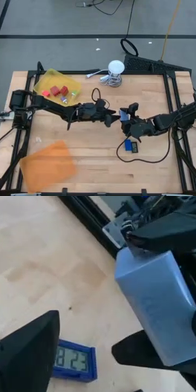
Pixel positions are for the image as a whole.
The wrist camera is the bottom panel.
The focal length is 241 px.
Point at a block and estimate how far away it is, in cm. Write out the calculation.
Pixel: (158, 306)
Endpoints: (134, 312), (188, 287)
Apparent span = √((188 − 134)² + (312 − 287)²) = 60 px
Actual span ≈ 2.7 cm
Depth = focal length × actual span / apparent span = 241 × 2.7 / 60 = 10.8 cm
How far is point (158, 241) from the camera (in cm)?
10.3
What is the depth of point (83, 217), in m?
0.450
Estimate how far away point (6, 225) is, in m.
0.302
